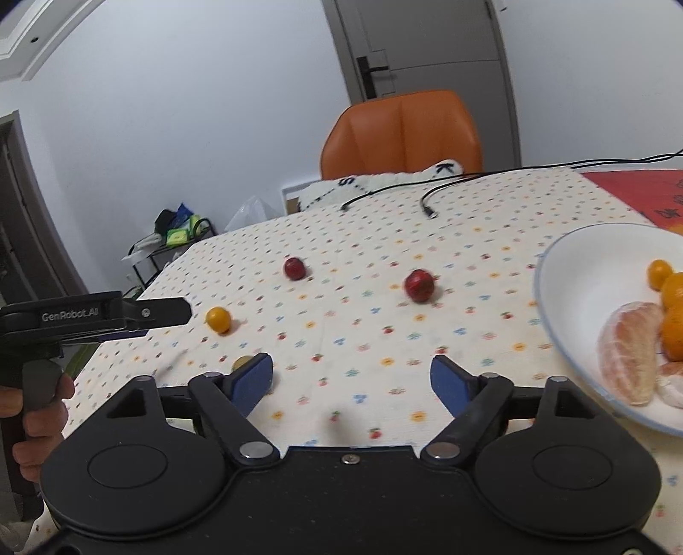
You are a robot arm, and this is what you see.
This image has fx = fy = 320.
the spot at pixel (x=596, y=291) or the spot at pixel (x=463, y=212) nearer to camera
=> the spot at pixel (x=596, y=291)
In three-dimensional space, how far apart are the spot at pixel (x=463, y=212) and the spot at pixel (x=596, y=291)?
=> 21.6 cm
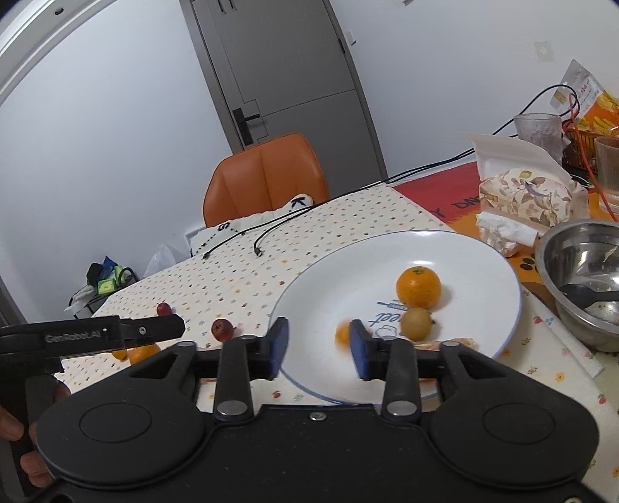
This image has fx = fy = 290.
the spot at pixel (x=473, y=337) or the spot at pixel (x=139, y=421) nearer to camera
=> the spot at pixel (x=139, y=421)
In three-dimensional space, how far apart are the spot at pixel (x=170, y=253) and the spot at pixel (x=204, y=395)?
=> 157.8 cm
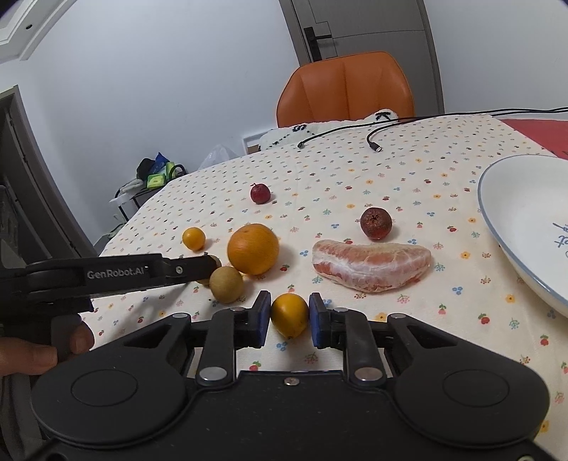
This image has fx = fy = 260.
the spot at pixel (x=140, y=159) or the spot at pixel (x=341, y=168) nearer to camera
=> the spot at pixel (x=341, y=168)
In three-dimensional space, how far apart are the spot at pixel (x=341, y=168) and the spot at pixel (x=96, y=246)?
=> 296.1 cm
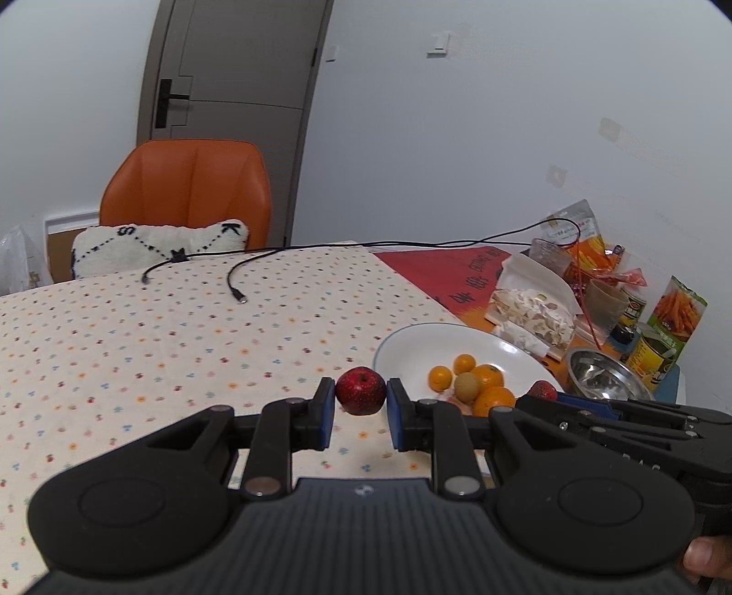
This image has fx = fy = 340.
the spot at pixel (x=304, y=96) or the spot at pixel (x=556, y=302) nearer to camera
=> the spot at pixel (x=556, y=302)
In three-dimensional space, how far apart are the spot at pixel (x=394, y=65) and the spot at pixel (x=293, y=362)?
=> 126.5 cm
